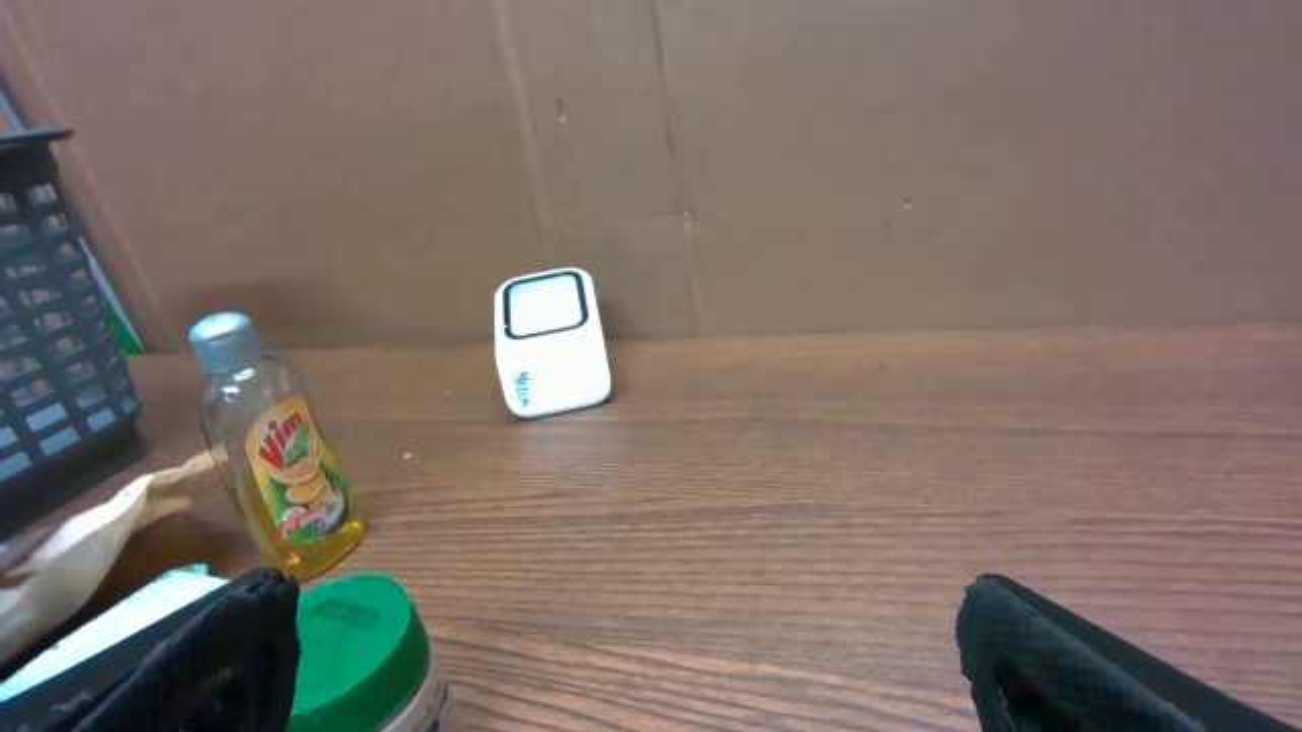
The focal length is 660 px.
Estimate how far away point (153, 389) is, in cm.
76.5
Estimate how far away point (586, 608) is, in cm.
34.9
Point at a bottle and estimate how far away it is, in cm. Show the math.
Pixel: (273, 456)
Edges: (214, 313), (323, 570)
Apparent span = √((323 - 214)² + (570 - 313)²) = 279 px
Actual span ≈ 16.6 cm
Distance from the camera = focal length · actual span / apparent span = 660 · 16.6 / 279 = 39.3 cm
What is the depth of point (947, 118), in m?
0.51
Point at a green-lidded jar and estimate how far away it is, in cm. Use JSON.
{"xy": [373, 684], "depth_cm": 22.6}
